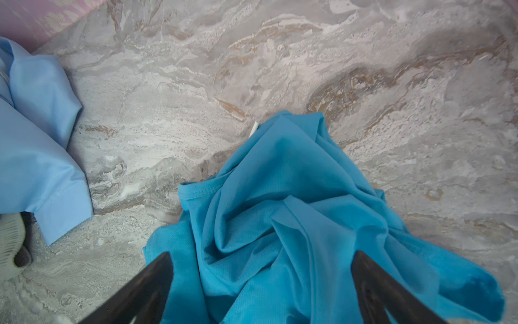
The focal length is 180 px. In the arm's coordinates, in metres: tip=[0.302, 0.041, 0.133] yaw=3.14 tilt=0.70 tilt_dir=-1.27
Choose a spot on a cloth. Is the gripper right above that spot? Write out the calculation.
Cloth: at (44, 187)
Spot straight below the gripper: (276, 235)
Offset right in the image ≈ -0.363 m
Offset up in the image ≈ 0.044 m
Image right, in the arm's axes = (cos(yaw), sin(yaw)) = (cos(3.14), sin(3.14)) = (-1.000, 0.002)
Image up, in the arm's axes = (-sin(yaw), cos(yaw)) = (-0.002, -1.000)
Move = offset right × image right + offset up × image up = -0.363 × (-1.000, 0.002) + 0.044 × (-0.002, -1.000) = (0.363, -0.045) m
New position = tip + move = (0.302, 0.041) + (0.363, -0.045) = (0.665, -0.004) m
Length of the move = √(0.363² + (-0.045)²) = 0.366 m
Lined up (within 0.02 m)? 0.366 ≥ 0.02, so no
